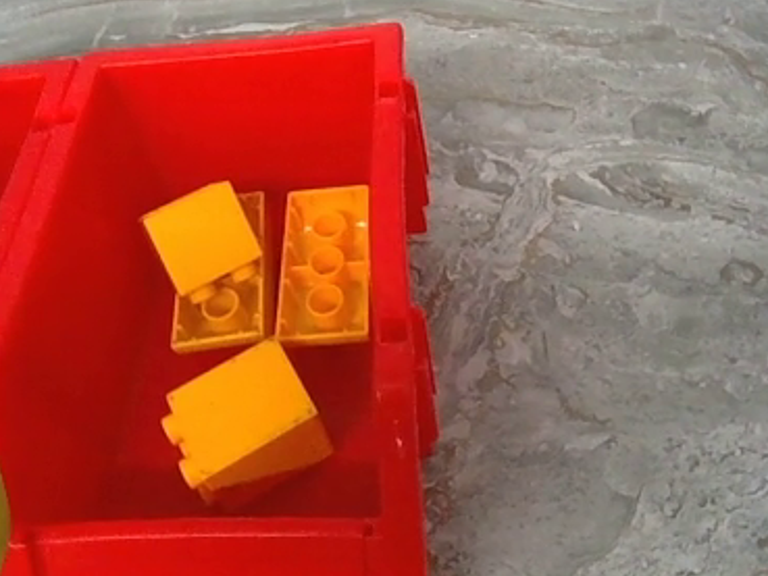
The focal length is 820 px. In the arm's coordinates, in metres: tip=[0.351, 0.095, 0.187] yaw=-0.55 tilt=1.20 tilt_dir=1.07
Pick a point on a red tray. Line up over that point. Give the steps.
Red tray: at (207, 572)
Spot straight below the gripper: below the picture
Gap right in the picture: about -0.071 m
Gap up in the picture: about 0.032 m
Picture right, in the arm's axes = (cos(yaw), sin(yaw)) = (cos(-0.55), sin(-0.55)) = (0.853, -0.523)
Picture up, in the arm's axes = (-sin(yaw), cos(yaw)) = (0.523, 0.853)
Move = gap right * picture right + gap up * picture up = -0.071 * (0.853, -0.523) + 0.032 * (0.523, 0.853) = (-0.044, 0.064) m
New position = tip + move = (0.351, 0.095) + (-0.044, 0.064) = (0.307, 0.159) m
Length of the move = sqrt((-0.044)^2 + 0.064^2) = 0.078 m
Lined up before the move (within 0.02 m)? 0.078 >= 0.02, so no
